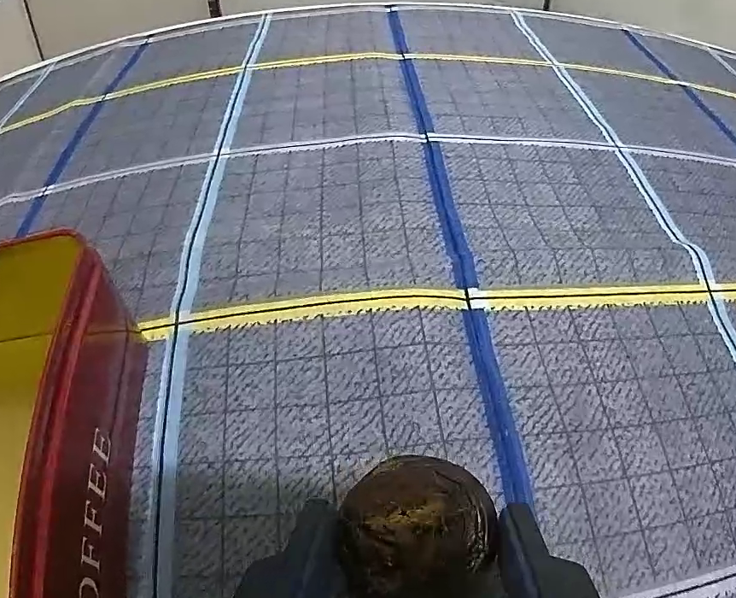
> Does the coffee tin seen at (72, 416) fall at a range of less than 3 inches from the camera? Reply YES or NO.
NO
> In terms of distance to the camera, which is greater: the plaid-clothed desk seen at (584, 228) or the dark brown fruit seen at (417, 527)?
The plaid-clothed desk
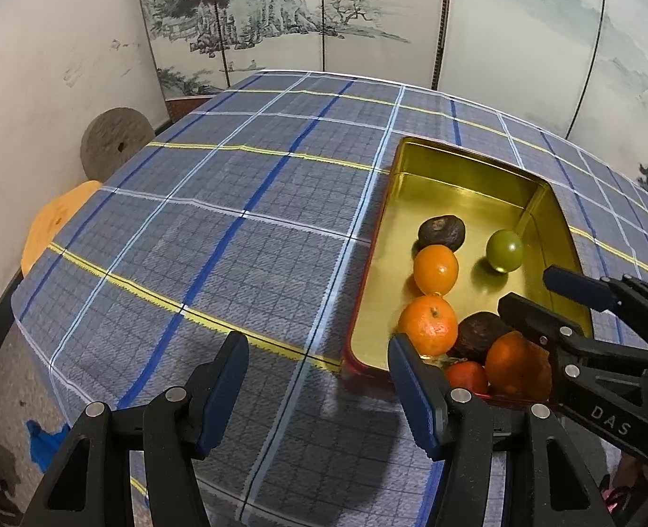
> Does the round stone disc seen at (115, 142) fall at a range of less than 20 inches from the camera? Reply YES or NO.
NO
> In terms of distance to the camera, which is greater: the blue plaid tablecloth seen at (221, 235) or pixel (136, 189)?
Pixel (136, 189)
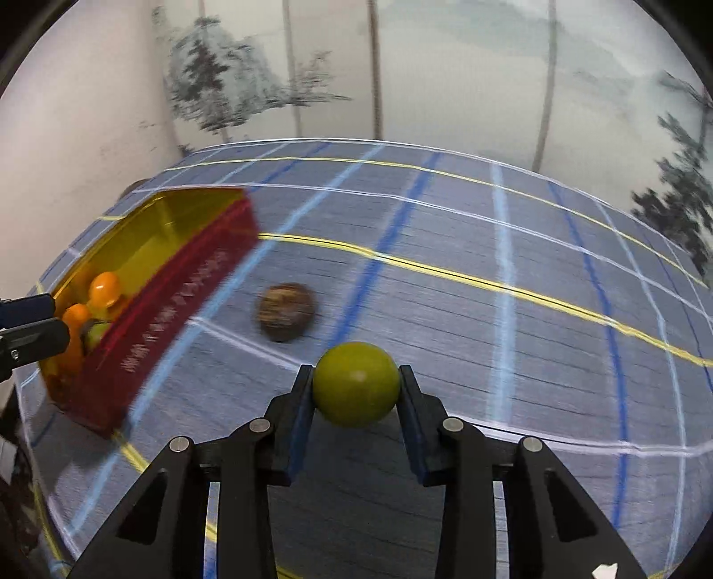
> Does the tin seen at (178, 294) fall at a range of less than 3 inches from the camera? Reply YES or NO.
NO
> In terms of distance to the camera, which is greater: the green fruit seen at (356, 383) or the brown fruit seen at (285, 311)?
The brown fruit
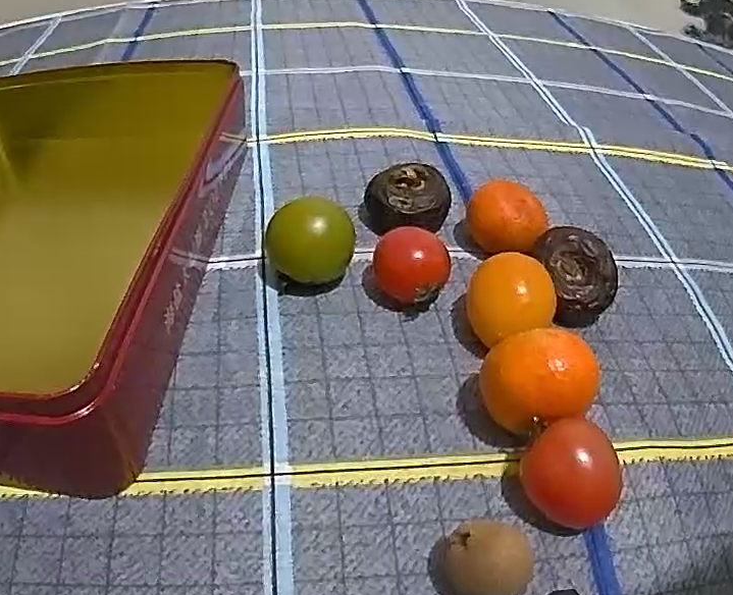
> Does pixel (547, 462) fall at a range of less than 10 inches from the camera? Reply YES or NO.
YES
> In terms of distance to the camera, which is greater: pixel (689, 502) or pixel (121, 552)?
Pixel (689, 502)
